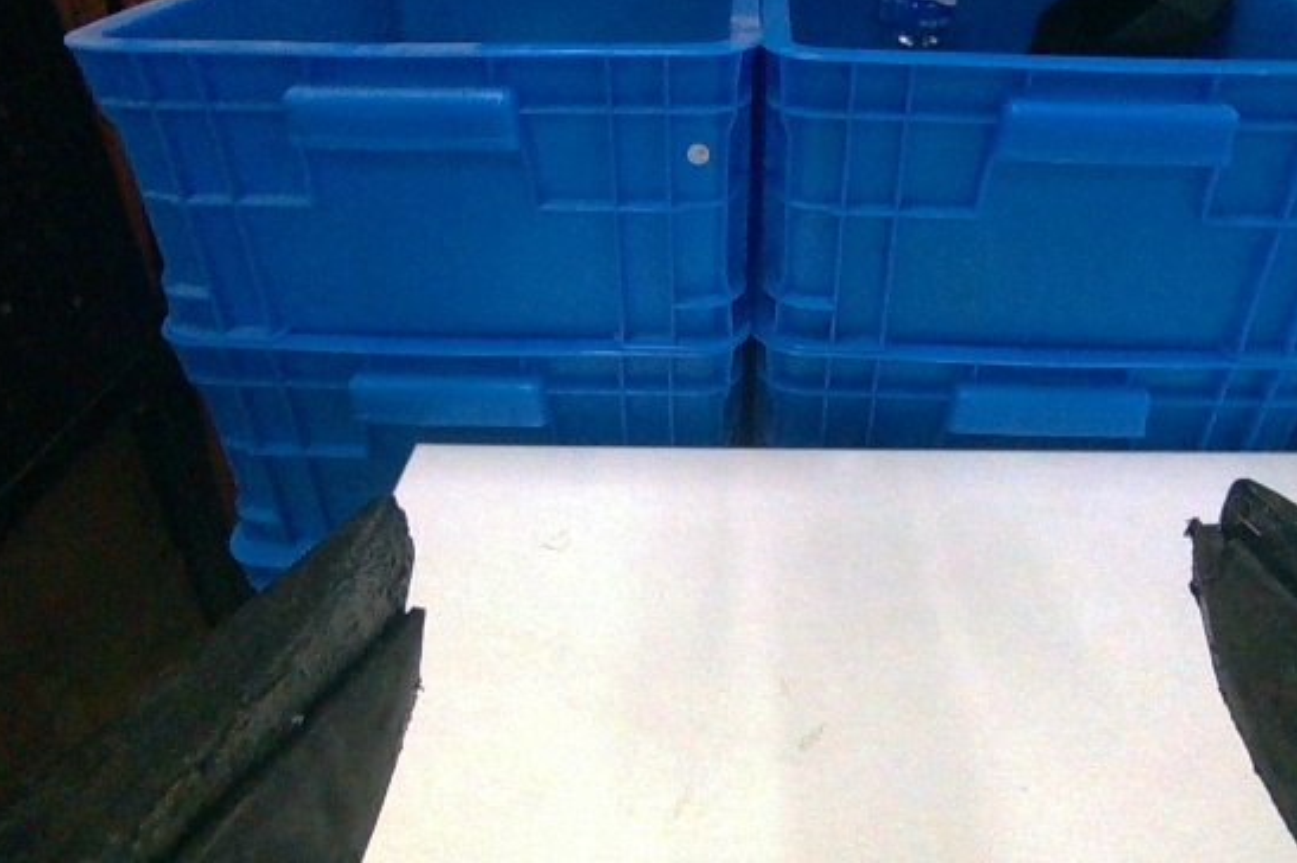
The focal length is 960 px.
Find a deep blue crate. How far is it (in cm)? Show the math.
Location: (416, 122)
Opposite edges: (114, 125), (744, 132)
Apparent size = √((744 − 114)² + (132 − 125)²) = 630 px
Real size ≈ 29.2 cm
Depth = focal length × real size / apparent size = 960 × 29.2 / 630 = 44.5 cm
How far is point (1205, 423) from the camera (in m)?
0.520
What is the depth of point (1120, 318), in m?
0.490
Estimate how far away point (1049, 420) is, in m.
0.505
